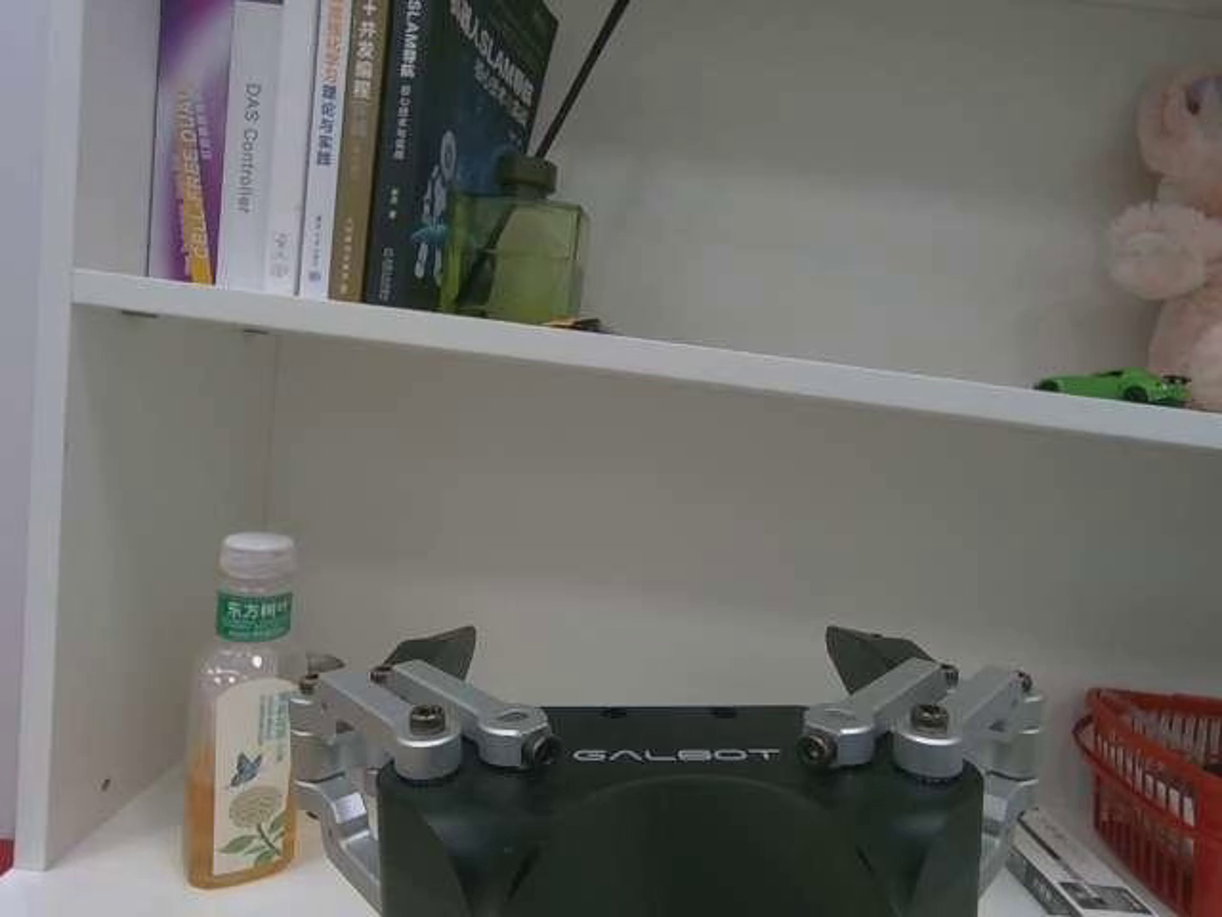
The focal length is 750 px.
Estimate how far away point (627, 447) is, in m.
0.644
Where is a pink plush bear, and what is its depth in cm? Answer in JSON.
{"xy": [1165, 243], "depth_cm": 51.1}
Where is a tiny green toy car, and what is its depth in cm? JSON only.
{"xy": [1138, 386], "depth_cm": 44.0}
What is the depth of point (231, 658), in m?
0.434
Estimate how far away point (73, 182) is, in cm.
39.2
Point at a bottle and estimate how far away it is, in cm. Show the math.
Pixel: (516, 247)
Opposite edges: (447, 230), (585, 246)
Apparent size = √((585 - 447)² + (246 - 230)²) = 139 px
Physical size ≈ 9.4 cm
Distance from the camera = focal length × physical size / apparent size = 750 × 9.4 / 139 = 50.7 cm
